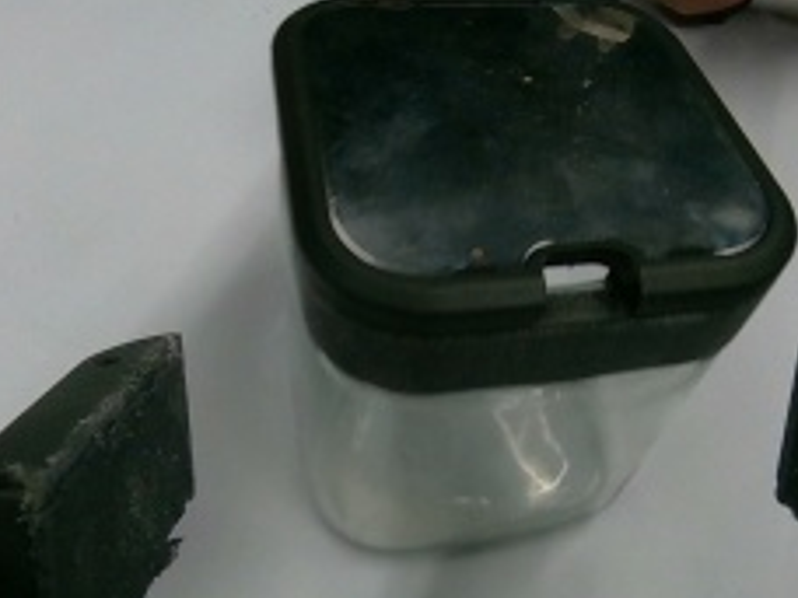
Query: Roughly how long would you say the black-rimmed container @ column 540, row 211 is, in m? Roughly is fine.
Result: 0.11 m
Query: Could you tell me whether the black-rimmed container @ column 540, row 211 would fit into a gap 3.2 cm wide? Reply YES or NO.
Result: NO
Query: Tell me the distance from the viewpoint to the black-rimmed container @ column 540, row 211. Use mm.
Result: 112 mm
